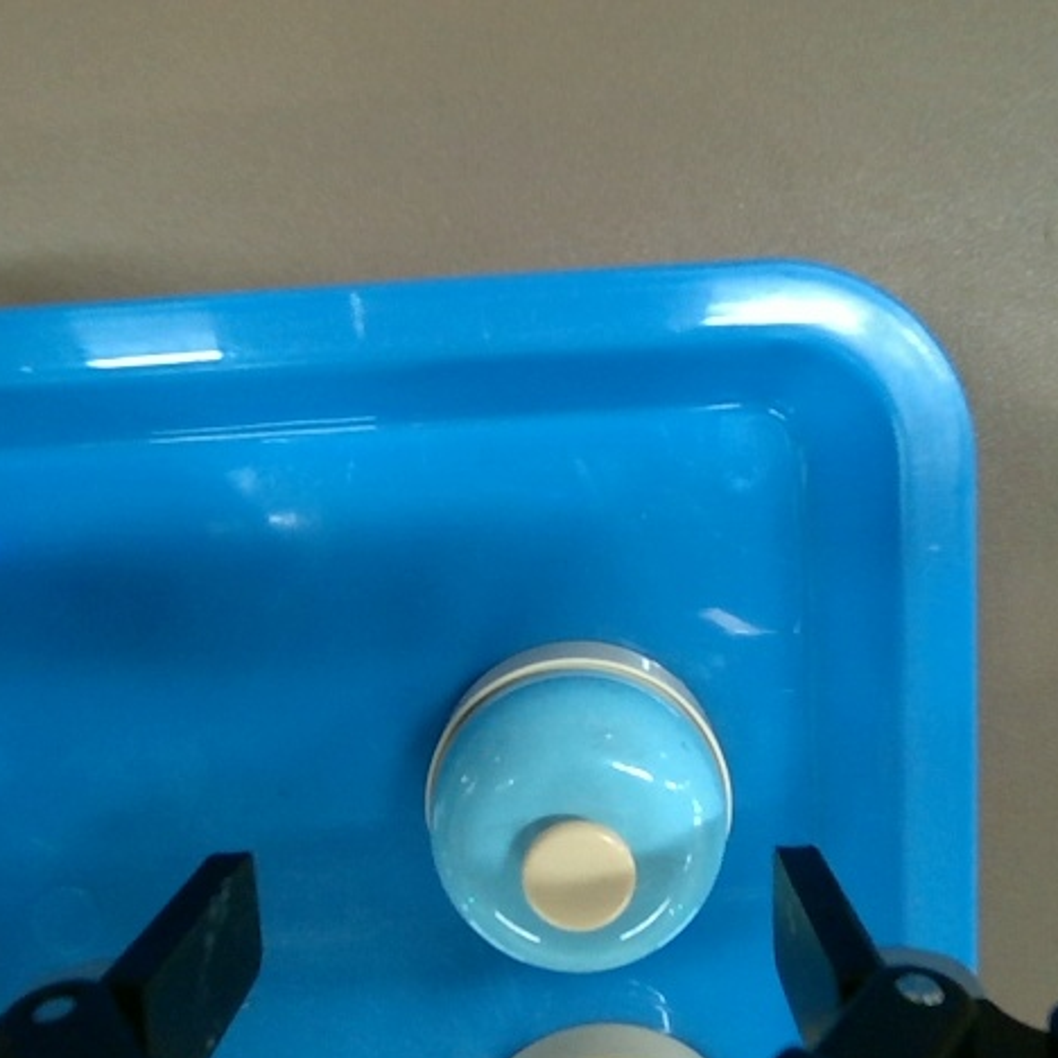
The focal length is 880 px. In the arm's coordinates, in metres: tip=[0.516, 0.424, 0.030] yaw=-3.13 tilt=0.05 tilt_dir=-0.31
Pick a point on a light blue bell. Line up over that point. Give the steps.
Light blue bell: pixel (579, 839)
Spot straight below the gripper: (514, 864)
Error right in the image ≈ 0.012 m
Error up in the image ≈ 0.009 m
Image right, in the arm's axes = (cos(yaw), sin(yaw)) = (cos(-3.13), sin(-3.13)) = (-1.000, -0.012)
Image up, in the arm's axes = (-sin(yaw), cos(yaw)) = (0.012, -1.000)
Move = error right × image right + error up × image up = 0.012 × (-1.000, -0.012) + 0.009 × (0.012, -1.000) = (-0.012, -0.009) m
Goal = tip + move = (0.516, 0.424) + (-0.012, -0.009) = (0.504, 0.415) m
Length of the move = √((-0.012)² + (-0.009)²) = 0.015 m
Lined up before moving (within 0.02 m)? 0.015 < 0.02, so yes
